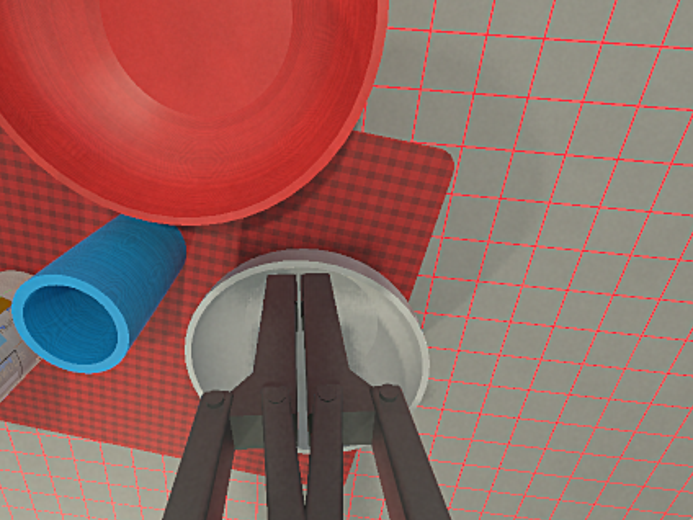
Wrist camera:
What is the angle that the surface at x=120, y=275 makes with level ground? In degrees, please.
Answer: 89 degrees
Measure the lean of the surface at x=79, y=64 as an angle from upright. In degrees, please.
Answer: 53 degrees
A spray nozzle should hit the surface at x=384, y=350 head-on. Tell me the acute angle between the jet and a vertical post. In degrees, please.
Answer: 43 degrees
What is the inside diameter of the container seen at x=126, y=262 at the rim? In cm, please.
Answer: 3.9 cm
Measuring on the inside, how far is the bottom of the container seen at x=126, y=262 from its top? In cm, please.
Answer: 7.2 cm
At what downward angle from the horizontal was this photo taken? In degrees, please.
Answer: 63 degrees
